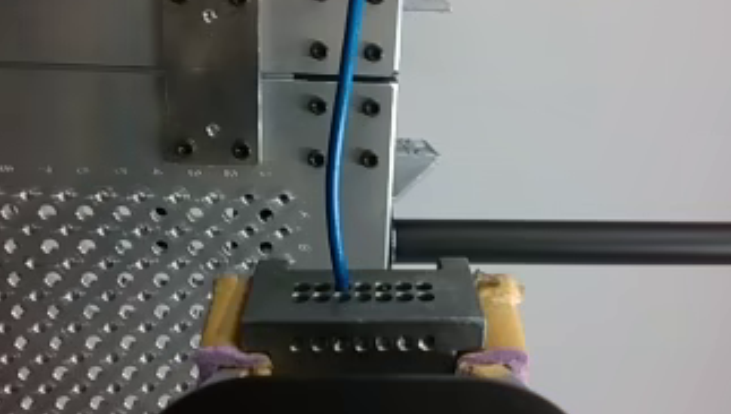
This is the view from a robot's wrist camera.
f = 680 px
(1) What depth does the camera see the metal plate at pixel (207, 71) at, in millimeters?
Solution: 365 millimeters
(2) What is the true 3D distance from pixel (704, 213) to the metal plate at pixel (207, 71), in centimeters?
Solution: 34.5 centimeters
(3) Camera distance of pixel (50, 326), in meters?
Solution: 0.401 meters
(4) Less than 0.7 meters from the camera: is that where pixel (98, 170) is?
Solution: yes
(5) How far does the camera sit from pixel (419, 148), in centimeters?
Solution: 42.7 centimeters
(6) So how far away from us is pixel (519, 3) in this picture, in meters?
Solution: 0.408 meters
